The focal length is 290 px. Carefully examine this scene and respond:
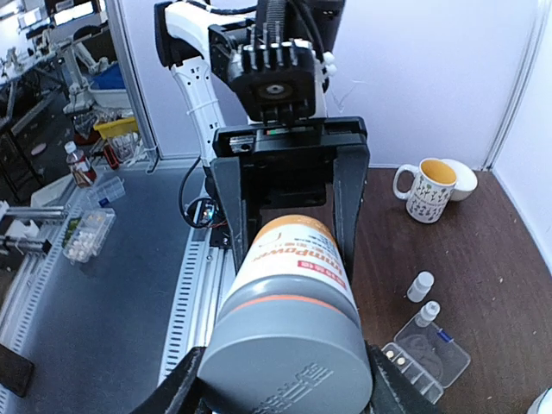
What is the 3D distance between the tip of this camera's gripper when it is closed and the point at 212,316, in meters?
0.415

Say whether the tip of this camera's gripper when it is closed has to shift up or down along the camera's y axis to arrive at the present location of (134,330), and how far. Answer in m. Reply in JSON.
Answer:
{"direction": "down", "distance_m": 0.167}

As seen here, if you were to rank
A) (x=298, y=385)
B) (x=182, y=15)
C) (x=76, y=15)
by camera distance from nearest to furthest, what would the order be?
(x=298, y=385) → (x=182, y=15) → (x=76, y=15)

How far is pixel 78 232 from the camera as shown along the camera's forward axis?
553mm

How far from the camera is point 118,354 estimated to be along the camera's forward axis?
0.406m

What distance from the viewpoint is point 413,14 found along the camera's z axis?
503 mm

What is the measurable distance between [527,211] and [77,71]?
1692 millimetres

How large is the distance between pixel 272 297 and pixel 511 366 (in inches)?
22.08

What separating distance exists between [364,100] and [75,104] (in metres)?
1.178

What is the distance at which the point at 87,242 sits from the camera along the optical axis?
1.758ft

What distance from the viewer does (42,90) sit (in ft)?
9.680

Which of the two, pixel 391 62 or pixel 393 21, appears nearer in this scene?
pixel 393 21

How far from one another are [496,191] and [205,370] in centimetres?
87.1

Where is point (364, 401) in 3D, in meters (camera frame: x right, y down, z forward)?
(0.025, 0.059, 0.071)

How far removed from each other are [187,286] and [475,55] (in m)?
0.841

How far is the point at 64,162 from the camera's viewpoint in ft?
7.355

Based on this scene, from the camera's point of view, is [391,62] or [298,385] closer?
[298,385]

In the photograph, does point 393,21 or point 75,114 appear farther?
point 75,114

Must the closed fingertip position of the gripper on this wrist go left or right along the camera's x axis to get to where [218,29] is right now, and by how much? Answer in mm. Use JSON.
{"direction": "left", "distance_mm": 71}

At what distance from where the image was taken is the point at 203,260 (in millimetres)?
546

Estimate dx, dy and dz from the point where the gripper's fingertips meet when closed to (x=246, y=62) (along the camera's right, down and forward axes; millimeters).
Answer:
(-15, -110, 12)

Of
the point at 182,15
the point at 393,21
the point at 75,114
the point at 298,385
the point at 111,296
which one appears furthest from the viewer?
the point at 75,114

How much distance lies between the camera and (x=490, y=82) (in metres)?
0.595

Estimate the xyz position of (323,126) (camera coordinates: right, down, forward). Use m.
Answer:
(0.027, -0.049, 0.178)

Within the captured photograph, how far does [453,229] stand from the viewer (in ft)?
1.910

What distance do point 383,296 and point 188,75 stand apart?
20.17 inches

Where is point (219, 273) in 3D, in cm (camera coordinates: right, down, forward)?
(-11.2, 12.8, 52.5)
